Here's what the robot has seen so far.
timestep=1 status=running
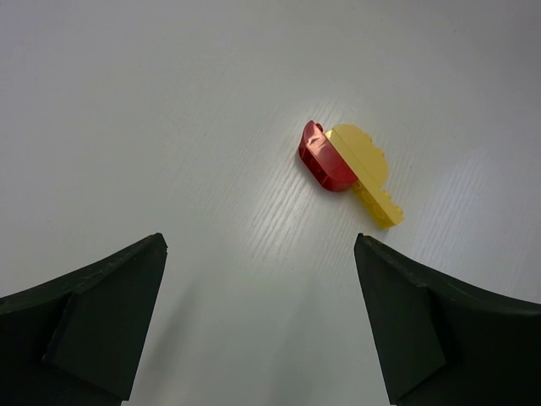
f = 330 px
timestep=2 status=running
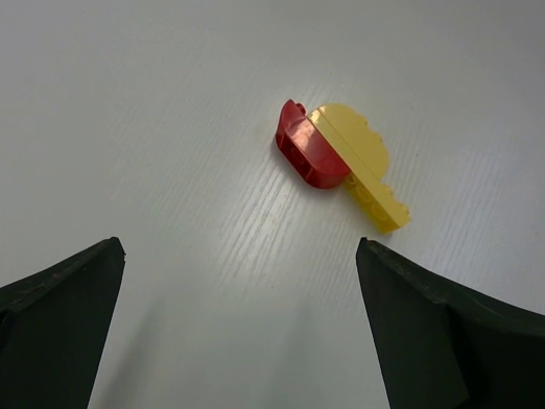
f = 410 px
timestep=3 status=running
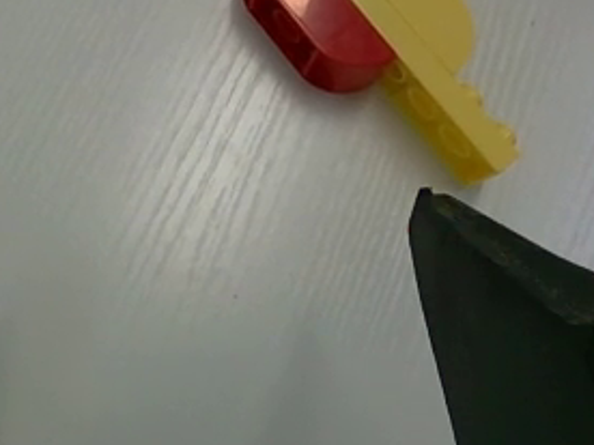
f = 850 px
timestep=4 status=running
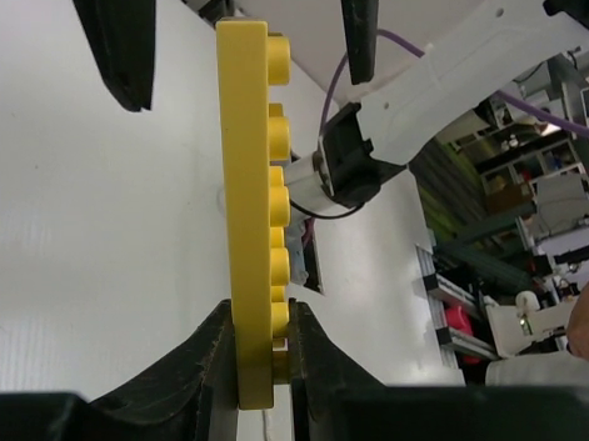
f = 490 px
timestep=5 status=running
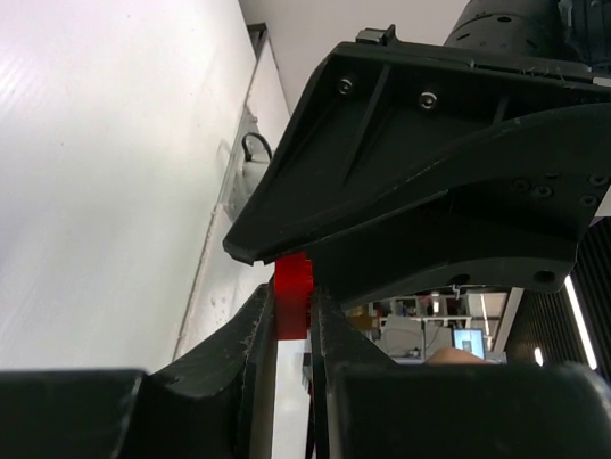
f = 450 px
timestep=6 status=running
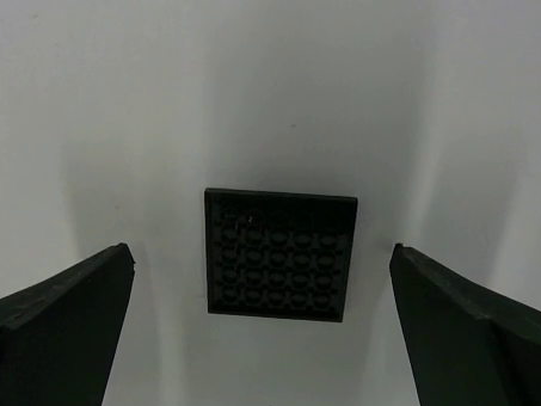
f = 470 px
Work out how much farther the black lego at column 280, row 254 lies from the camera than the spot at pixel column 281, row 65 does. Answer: 25 millimeters
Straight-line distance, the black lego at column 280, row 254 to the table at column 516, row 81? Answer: 87 millimeters
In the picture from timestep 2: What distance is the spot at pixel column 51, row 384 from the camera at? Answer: 98 millimeters
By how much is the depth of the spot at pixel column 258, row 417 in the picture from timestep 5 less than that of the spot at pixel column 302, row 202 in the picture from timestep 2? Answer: 198 millimeters
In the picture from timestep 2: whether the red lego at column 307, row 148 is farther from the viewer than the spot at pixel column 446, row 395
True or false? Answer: true
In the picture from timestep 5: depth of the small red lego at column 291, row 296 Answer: 131 millimeters
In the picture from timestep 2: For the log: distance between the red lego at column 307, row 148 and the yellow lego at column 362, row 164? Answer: 37 millimeters
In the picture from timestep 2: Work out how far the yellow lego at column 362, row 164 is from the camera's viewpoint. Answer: 264 millimeters
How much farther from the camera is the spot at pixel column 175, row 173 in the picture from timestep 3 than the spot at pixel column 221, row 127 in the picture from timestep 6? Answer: 139 millimeters
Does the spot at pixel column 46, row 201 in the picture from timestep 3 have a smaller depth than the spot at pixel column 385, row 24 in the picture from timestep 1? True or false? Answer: true
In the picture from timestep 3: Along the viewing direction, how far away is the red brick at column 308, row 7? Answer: 259 millimeters
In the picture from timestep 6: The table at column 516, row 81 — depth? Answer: 126 millimeters
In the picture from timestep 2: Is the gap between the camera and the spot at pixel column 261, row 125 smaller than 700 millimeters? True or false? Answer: true
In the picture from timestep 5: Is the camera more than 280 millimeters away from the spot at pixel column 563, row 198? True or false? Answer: false
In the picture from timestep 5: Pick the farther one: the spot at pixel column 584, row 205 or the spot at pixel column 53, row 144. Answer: the spot at pixel column 53, row 144
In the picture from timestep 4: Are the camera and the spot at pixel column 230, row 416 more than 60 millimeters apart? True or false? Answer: true
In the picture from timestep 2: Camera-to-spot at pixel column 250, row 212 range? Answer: 284 millimeters
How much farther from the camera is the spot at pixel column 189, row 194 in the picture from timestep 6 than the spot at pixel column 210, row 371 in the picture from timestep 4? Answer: 63 millimeters
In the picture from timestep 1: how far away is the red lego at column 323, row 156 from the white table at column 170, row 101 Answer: 153 millimeters
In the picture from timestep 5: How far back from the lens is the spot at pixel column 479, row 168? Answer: 132 millimeters
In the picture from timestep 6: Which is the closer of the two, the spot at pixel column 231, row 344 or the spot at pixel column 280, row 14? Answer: the spot at pixel column 280, row 14
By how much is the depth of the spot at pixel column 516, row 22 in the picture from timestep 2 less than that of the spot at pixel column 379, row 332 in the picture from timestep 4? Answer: 359 millimeters
